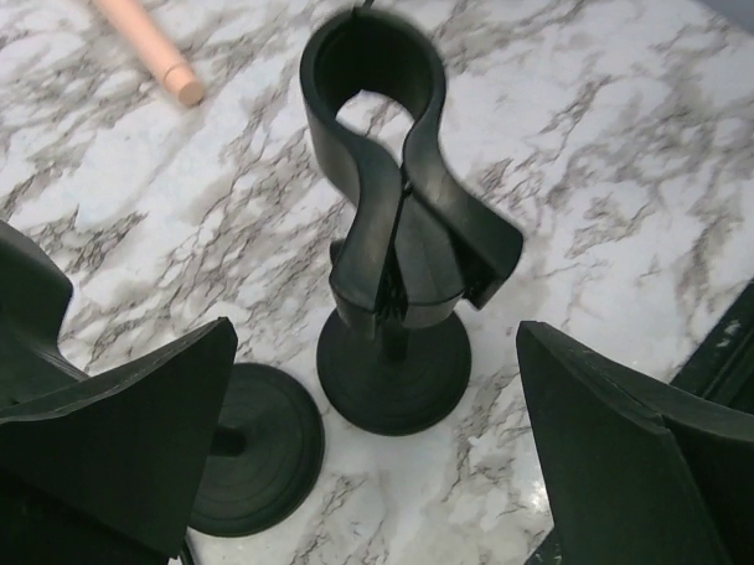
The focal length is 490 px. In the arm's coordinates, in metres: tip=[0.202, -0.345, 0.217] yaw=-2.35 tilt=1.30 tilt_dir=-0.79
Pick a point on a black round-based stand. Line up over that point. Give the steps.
Black round-based stand: at (268, 444)
Spot straight below the gripper: (379, 334)
Gap right in the picture ≈ -0.073 m
Gap up in the picture ≈ -0.014 m
Picture right, in the arm's axes = (cos(yaw), sin(yaw)) = (cos(-2.35), sin(-2.35)) = (-0.703, -0.711)
Picture up, in the arm's axes = (-sin(yaw), cos(yaw)) = (0.711, -0.703)
Move = gap right * picture right + gap up * picture up = -0.073 * (-0.703, -0.711) + (-0.014) * (0.711, -0.703) = (0.041, 0.062) m
New position = tip + move = (0.202, -0.345) + (0.041, 0.062) = (0.243, -0.283) m
Distance to move = sqrt(0.041^2 + 0.062^2) = 0.074 m
Lined up before the move (within 0.02 m)? 0.074 >= 0.02, so no
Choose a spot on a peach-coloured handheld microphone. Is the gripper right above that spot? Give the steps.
Peach-coloured handheld microphone: at (155, 56)
Spot straight below the gripper: (379, 334)
Gap right in the picture ≈ -0.203 m
Gap up in the picture ≈ 0.304 m
Picture right, in the arm's axes = (cos(yaw), sin(yaw)) = (cos(-2.35), sin(-2.35)) = (-0.703, -0.711)
Picture up, in the arm's axes = (-sin(yaw), cos(yaw)) = (0.711, -0.703)
Move = gap right * picture right + gap up * picture up = -0.203 * (-0.703, -0.711) + 0.304 * (0.711, -0.703) = (0.359, -0.069) m
New position = tip + move = (0.202, -0.345) + (0.359, -0.069) = (0.561, -0.414) m
Distance to move = sqrt(0.359^2 + (-0.069)^2) = 0.366 m
Lined up (within 0.02 m)? 0.366 >= 0.02, so no
